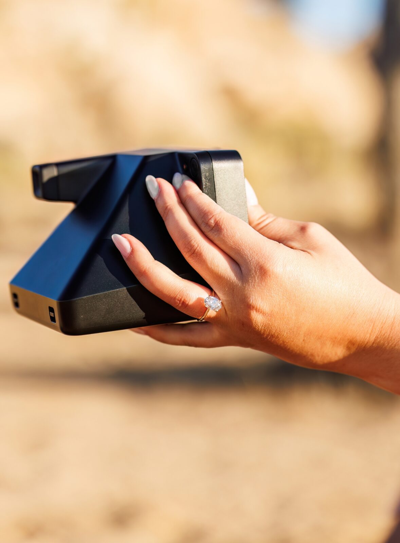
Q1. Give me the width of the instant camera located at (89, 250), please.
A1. 4.8 inches

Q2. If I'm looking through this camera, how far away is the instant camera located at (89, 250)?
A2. 17.8 inches

